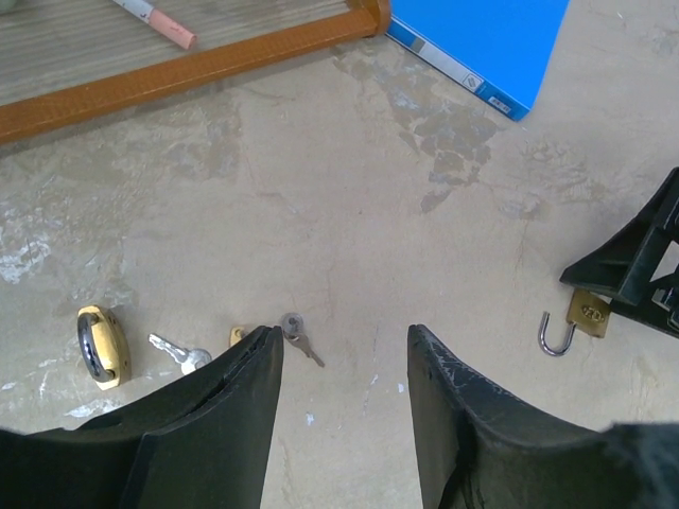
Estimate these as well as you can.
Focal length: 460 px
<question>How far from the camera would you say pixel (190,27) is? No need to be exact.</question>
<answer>approximately 14 inches</answer>
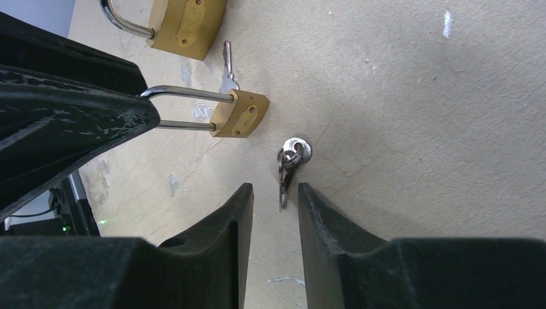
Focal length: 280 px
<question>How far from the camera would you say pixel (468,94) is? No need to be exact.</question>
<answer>approximately 4 inches</answer>
